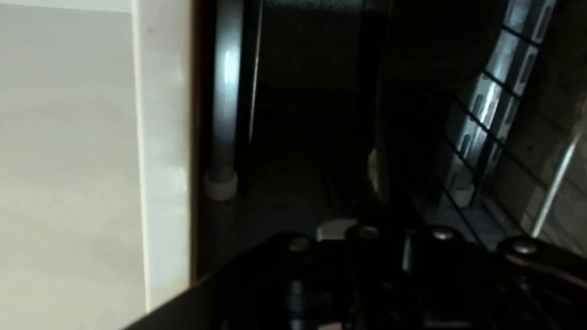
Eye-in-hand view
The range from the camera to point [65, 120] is 185 centimetres.
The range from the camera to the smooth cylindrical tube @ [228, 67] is 24 centimetres.
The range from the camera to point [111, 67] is 203 centimetres.
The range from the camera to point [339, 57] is 37 centimetres.
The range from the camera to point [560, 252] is 12 centimetres.
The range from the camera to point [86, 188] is 170 centimetres.
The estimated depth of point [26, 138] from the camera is 179 centimetres.
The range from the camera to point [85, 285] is 153 centimetres.
